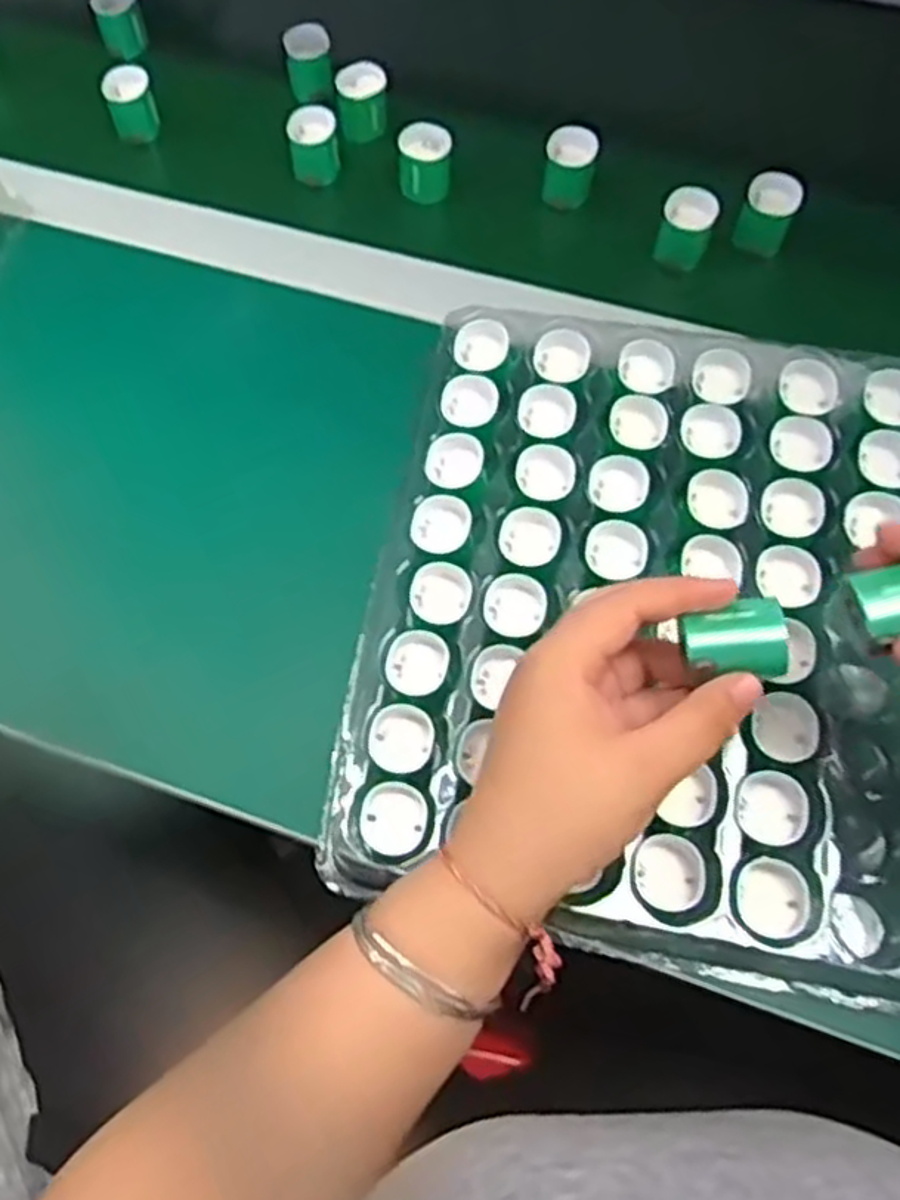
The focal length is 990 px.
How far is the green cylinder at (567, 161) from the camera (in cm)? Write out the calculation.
Endpoints: (575, 124), (566, 210)
Actual span ≈ 5.3 cm
Apparent span = √((575 - 566)² + (210 - 124)²) = 86 px
Depth = focal length · actual span / apparent span = 990 · 5.3 / 86 = 61.0 cm
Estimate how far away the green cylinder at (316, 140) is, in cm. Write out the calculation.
Endpoints: (309, 104), (318, 187)
Actual span ≈ 5.2 cm
Apparent span = √((318 - 309)² + (187 - 104)²) = 83 px
Depth = focal length · actual span / apparent span = 990 · 5.2 / 83 = 62.0 cm
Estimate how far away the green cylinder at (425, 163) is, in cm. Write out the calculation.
Endpoints: (425, 121), (425, 205)
Actual span ≈ 5.2 cm
Apparent span = 205 - 121 = 84 px
Depth = focal length · actual span / apparent span = 990 · 5.2 / 84 = 61.3 cm
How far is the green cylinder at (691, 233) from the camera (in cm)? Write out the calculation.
Endpoints: (700, 186), (669, 268)
Actual span ≈ 5.2 cm
Apparent span = √((700 - 669)² + (268 - 186)²) = 88 px
Depth = focal length · actual span / apparent span = 990 · 5.2 / 88 = 58.5 cm
